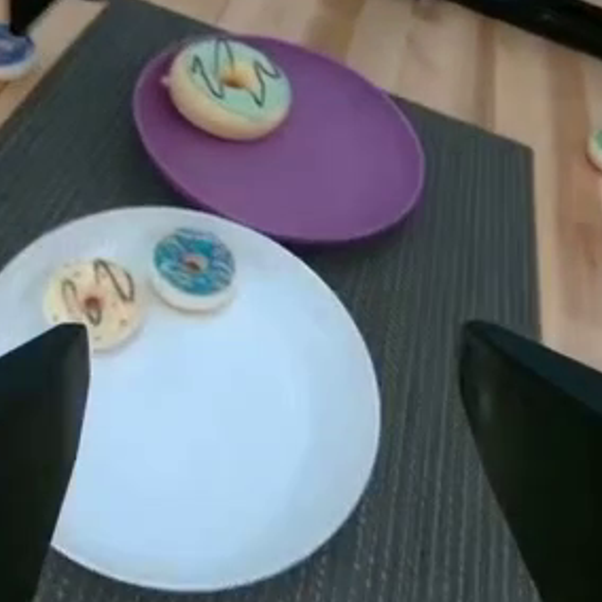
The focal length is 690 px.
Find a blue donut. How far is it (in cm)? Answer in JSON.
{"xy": [196, 261], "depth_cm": 36.9}
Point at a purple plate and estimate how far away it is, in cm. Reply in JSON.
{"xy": [319, 185], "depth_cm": 45.4}
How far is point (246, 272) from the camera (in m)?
0.382
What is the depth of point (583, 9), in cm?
70.6
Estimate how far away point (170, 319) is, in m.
0.360
